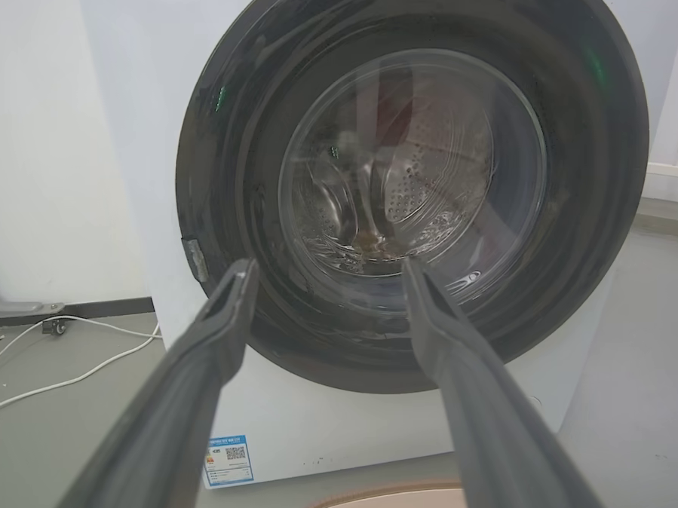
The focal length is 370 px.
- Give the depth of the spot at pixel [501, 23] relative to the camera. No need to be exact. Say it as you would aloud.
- Thirty-three centimetres
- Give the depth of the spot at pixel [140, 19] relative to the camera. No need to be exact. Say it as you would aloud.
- Thirty-one centimetres
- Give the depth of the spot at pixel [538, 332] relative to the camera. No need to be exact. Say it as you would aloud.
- Forty-seven centimetres
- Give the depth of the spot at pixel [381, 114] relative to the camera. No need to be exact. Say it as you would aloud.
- Forty centimetres
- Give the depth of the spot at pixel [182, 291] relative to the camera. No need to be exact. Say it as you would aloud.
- Forty-two centimetres
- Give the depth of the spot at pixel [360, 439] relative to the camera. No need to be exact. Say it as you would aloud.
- Fifty-nine centimetres
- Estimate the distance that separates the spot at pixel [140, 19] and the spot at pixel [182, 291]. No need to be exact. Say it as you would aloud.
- Twenty-seven centimetres
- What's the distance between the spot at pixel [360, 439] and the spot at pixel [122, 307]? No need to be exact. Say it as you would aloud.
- Eighty-seven centimetres
